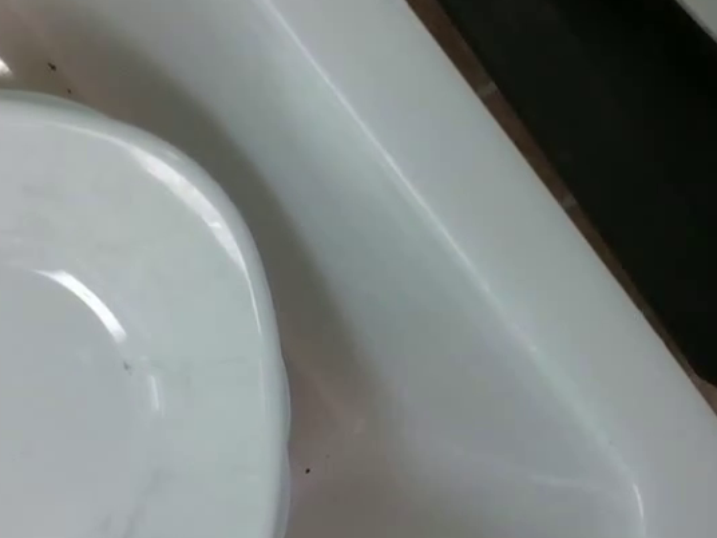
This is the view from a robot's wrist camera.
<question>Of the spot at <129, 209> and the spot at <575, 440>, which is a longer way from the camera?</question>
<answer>the spot at <129, 209></answer>
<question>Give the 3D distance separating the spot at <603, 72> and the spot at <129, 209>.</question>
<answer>around 0.163 m</answer>
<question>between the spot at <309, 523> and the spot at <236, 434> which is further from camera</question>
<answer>the spot at <309, 523></answer>
